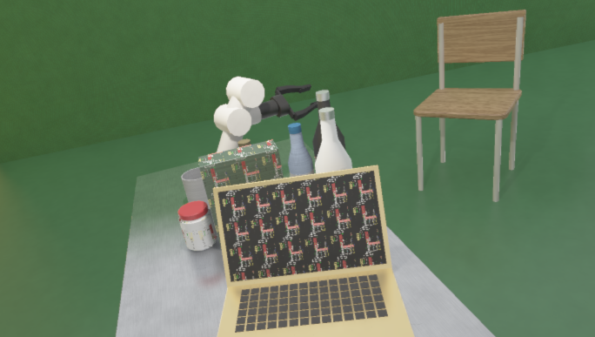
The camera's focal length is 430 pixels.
Q: What's the z-distance of the laptop at (308, 279) from the camera in millimetres? A rough figure will do.
A: approx. 849 mm
Q: Checking: how far is the jar at (197, 225) from the laptop at (308, 279) in millimetres? A rough figure will do.
A: approx. 297 mm
Q: Seen from the camera, which is farther off, the jar at (197, 225) or point (257, 226)?
A: the jar at (197, 225)
Q: Pick the farther one: point (154, 204) or point (66, 306).
A: point (66, 306)
Q: I need the depth offset of point (445, 222) relative to point (269, 266), please. Give it in millimetres. A rough figure will do.
A: approx. 1261 mm
Q: Estimate the camera's range to point (389, 280). Give it in millimetres. A rough figure will do.
A: approx. 812 mm
Q: i need the depth for point (396, 274)
Give it in millimetres. A rough figure will do.
A: approx. 843 mm
